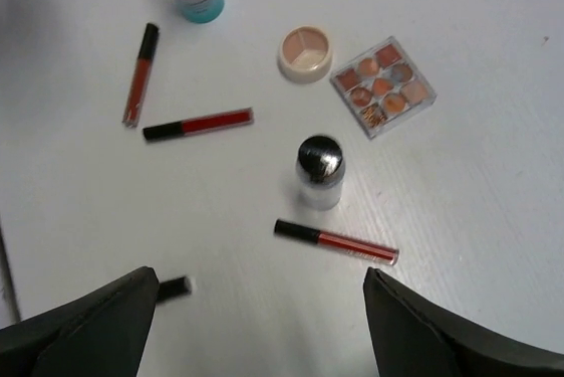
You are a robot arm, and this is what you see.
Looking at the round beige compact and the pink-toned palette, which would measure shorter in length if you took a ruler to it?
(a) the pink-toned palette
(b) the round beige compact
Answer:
b
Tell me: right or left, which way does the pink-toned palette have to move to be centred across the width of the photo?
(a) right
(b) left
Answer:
b
